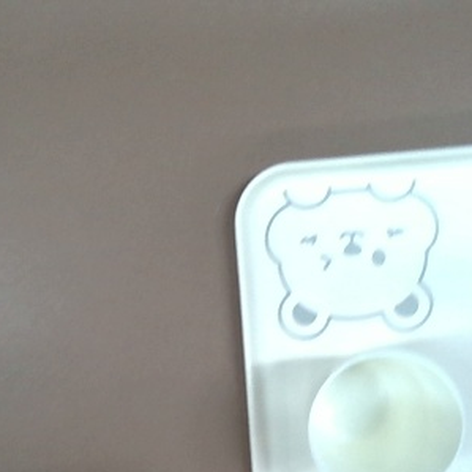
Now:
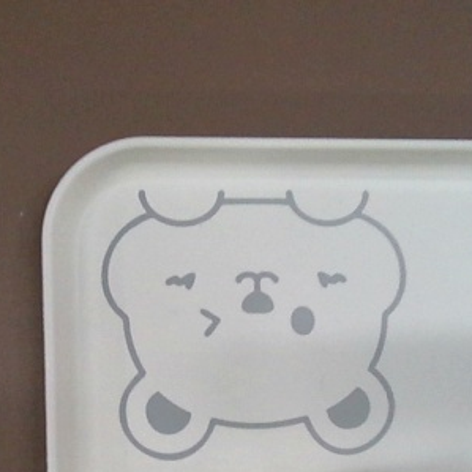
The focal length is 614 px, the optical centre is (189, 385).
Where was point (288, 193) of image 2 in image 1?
[368, 184]
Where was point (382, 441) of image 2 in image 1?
[426, 323]
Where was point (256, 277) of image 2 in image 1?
[351, 234]
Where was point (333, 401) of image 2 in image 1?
[397, 302]
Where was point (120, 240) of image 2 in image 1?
[274, 219]
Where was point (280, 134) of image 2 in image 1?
[362, 149]
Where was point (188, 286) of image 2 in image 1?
[313, 243]
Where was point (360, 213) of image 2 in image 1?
[411, 192]
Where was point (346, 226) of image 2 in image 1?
[402, 201]
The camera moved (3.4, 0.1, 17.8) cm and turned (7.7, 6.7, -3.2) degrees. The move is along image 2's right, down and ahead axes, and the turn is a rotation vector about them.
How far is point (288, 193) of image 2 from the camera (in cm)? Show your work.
Match in image 1: (368, 184)
Lens distortion: small
Without the rotation = (368, 184) rotated by (-7.7, -6.7, 3.2) degrees = (296, 284)
Parallax in y = 284 - 193 = 91 px
Pixels from centre = 284 - 385 = -101 px
Depth = (focal length * move down - pixels from centre * move ahead) / parallax = (614 * 0.1 - (-101) * 17.8) / 91 = (61.4 - (-1797.8)) / 91 = 1859.2 / 91 = 20.4 cm
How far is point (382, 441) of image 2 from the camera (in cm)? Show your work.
Match in image 1: (426, 323)
Lens distortion: small
Without the rotation = (426, 323) rotated by (-7.7, -6.7, 3.2) degrees = (347, 417)
Parallax in x = 347 - 382 = -35 px
Pixels from centre = 347 - 189 = 158 px
Depth = (focal length * move right - pixels from centre * move ahead) / parallax = (614 * 3.4 - 158 * 17.8) / (-35) = (2087.6 - 2812.4) / (-35) = -724.8 / (-35) = 20.7 cm
